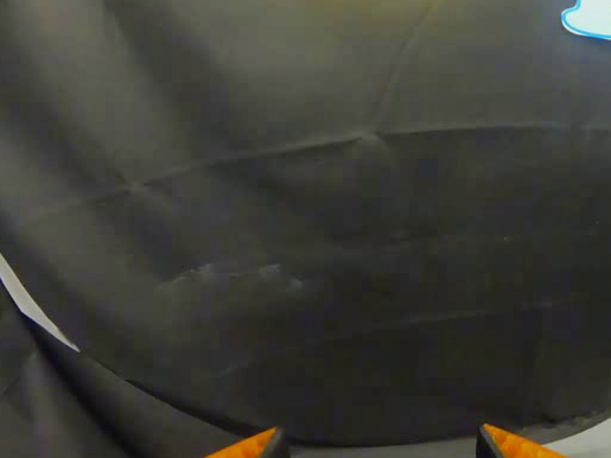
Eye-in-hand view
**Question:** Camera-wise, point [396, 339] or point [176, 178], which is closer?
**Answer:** point [176, 178]

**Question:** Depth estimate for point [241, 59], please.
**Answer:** 17.3 inches

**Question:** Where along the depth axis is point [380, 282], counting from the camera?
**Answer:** 23.9 inches

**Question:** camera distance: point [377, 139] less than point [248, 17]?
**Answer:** nope

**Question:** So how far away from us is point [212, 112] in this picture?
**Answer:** 18.4 inches

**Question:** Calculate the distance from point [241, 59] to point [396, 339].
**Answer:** 22.7 inches

